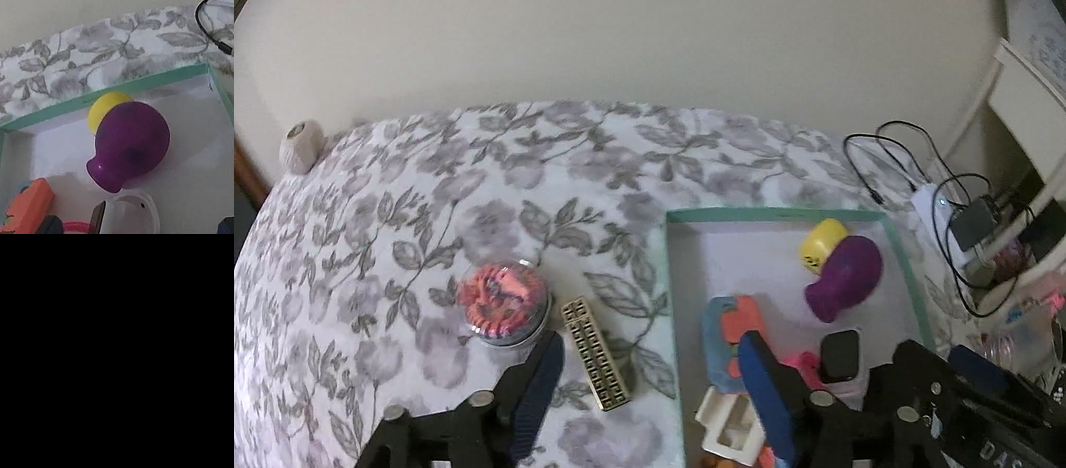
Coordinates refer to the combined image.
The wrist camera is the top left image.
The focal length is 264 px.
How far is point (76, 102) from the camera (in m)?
0.248
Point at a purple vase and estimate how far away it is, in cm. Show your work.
Position in the image: (130, 142)
Edge pixels: (92, 179), (159, 113)
Span in the image = √((159 - 92)² + (179 - 113)²) = 94 px
True span ≈ 7.1 cm
Depth = focal length × true span / span in the image = 264 × 7.1 / 94 = 19.9 cm
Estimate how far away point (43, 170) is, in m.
0.247
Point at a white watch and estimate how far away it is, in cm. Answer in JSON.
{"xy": [128, 233], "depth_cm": 19.9}
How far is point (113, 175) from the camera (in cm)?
19.5
